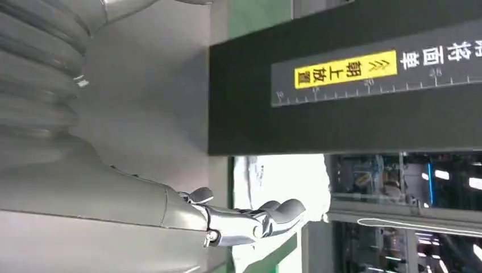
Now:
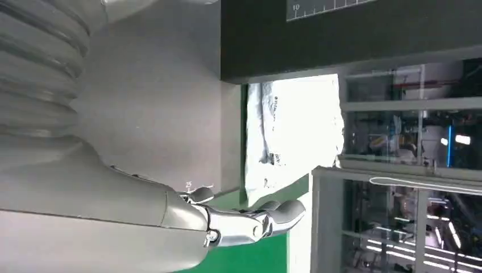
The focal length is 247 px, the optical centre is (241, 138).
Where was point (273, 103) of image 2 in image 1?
[259, 171]
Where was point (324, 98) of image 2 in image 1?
[310, 158]
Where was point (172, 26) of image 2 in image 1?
[160, 110]
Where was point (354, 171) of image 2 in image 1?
[342, 212]
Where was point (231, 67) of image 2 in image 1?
[218, 143]
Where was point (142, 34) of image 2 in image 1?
[129, 124]
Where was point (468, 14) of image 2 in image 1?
[437, 119]
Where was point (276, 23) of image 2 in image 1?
[262, 105]
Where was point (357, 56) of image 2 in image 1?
[340, 146]
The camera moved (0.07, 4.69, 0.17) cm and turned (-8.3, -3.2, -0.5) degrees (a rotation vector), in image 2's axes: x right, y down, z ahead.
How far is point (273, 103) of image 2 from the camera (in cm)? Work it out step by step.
Match in image 1: (259, 171)
Lens distortion: small
With the camera's turn undone = (259, 171) rotated by (8.3, 3.2, 0.5) degrees = (273, 135)
Disparity in y = 135 - 103 = 32 px
Pixels from centre = 135 - 138 = -3 px
Depth = (focal length * move down - pixels from centre * move ahead) / disparity = (247 * 4.69 - (-3) * 0.17) / 32 = (1158.43 - (-0.51)) / 32 = 1158.94 / 32 = 36.2 cm
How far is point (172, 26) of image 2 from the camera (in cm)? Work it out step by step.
Match in image 1: (160, 110)
Lens distortion: small
With the camera's turn undone = (160, 110) rotated by (8.3, 3.2, 0.5) degrees = (173, 73)
Disparity in y = 73 - 26 = 47 px
Pixels from centre = 73 - 138 = -65 px
Depth = (focal length * move down - pixels from centre * move ahead) / disparity = (247 * 4.69 - (-65) * 0.17) / 47 = (1158.43 - (-11.05)) / 47 = 1169.48 / 47 = 24.9 cm
